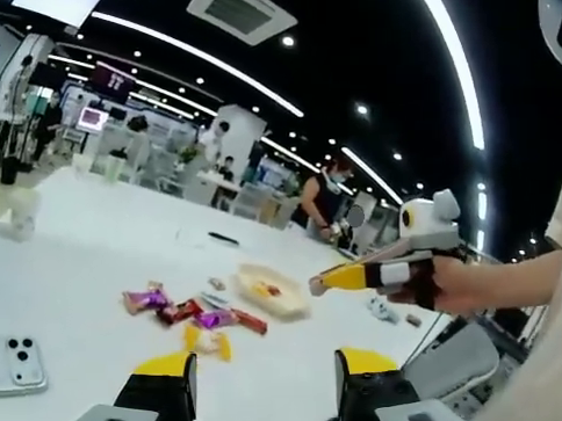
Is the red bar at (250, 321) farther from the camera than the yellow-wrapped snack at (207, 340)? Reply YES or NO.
YES.
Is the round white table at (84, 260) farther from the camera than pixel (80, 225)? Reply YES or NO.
NO.
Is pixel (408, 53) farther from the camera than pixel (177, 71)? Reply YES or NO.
NO.
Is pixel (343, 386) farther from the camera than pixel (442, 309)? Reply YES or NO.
NO.
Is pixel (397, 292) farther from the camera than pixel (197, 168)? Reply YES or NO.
NO.
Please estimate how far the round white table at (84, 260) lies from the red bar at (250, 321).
~33.4 centimetres.
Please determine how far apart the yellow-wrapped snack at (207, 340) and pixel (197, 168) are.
~268.4 centimetres.
